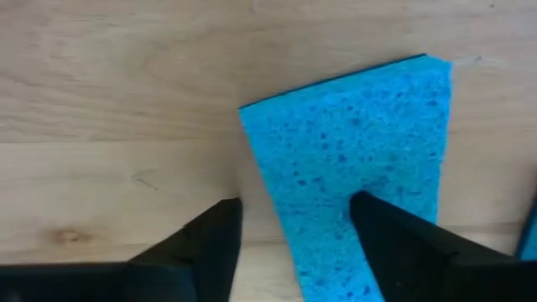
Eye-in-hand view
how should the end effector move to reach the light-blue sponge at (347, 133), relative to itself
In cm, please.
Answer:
1 cm right, 3 cm up and 1 cm back to reach the light-blue sponge at (347, 133).
